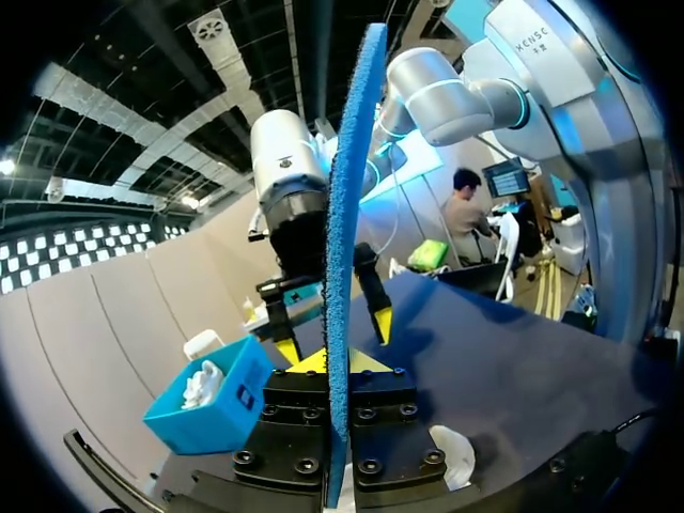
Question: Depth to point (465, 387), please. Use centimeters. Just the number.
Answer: 29.2

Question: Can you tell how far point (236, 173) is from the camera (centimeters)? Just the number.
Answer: 638.1

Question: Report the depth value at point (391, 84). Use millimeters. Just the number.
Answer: 314

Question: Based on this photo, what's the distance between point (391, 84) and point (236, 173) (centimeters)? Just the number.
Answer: 741.3

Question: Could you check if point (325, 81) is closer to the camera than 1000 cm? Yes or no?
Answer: Yes.

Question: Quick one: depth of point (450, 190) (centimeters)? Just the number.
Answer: 176.3

